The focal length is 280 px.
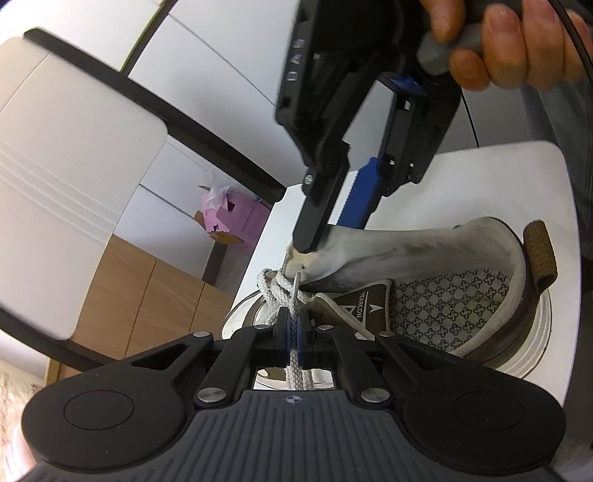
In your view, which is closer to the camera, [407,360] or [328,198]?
[407,360]

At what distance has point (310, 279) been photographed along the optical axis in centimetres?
17.8

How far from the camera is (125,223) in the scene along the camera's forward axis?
37.59 inches

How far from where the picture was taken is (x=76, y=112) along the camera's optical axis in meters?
0.233

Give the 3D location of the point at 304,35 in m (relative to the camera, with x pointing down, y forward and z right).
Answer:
(-0.096, 0.098, 0.005)

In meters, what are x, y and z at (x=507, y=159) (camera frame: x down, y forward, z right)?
(-0.086, 0.200, 0.207)

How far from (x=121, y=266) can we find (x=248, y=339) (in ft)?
1.893

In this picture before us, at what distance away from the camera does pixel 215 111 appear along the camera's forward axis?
0.585 m

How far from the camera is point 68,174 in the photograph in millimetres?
236

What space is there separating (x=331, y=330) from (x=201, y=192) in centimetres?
95.1

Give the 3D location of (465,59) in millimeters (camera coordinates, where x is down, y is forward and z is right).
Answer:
(-90, 90, 82)

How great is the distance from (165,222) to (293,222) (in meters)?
0.902

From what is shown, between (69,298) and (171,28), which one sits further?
(171,28)

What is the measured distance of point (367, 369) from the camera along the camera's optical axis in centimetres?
7.0

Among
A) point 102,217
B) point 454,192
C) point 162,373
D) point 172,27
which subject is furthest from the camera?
point 172,27

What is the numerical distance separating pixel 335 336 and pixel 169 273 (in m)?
0.618

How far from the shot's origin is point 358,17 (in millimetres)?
98

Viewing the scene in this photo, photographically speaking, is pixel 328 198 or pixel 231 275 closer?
pixel 328 198

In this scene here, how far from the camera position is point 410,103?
0.150 m

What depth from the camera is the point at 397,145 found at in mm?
161

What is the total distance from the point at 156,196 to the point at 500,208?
117.0cm

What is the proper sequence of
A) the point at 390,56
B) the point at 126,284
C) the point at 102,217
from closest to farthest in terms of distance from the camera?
the point at 390,56
the point at 102,217
the point at 126,284

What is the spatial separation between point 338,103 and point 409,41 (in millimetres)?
57
